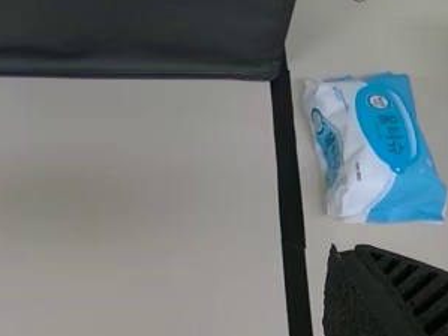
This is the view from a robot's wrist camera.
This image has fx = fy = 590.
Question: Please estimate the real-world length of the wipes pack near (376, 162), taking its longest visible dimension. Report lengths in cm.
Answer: I'd say 11.7 centimeters.

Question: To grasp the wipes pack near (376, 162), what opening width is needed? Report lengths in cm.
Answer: Best guess: 8.0 centimeters.

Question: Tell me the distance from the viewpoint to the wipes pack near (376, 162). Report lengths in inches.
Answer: Looks like 17.3 inches.

